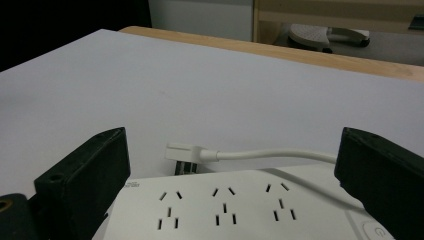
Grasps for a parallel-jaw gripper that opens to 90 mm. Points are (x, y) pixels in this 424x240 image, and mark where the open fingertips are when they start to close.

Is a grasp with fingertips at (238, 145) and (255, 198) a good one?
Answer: Yes

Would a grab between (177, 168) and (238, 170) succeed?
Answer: No

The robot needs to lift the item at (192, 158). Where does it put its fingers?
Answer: [[233, 191], [241, 150]]

